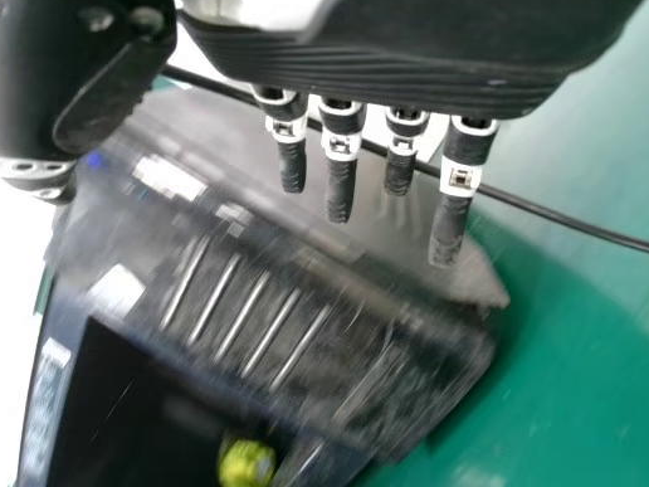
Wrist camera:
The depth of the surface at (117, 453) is 51.8 cm.
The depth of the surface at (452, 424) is 26.2 cm.
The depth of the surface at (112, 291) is 25.0 cm.
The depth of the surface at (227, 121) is 29.8 cm.
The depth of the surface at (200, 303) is 24.6 cm.
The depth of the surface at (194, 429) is 62.0 cm.
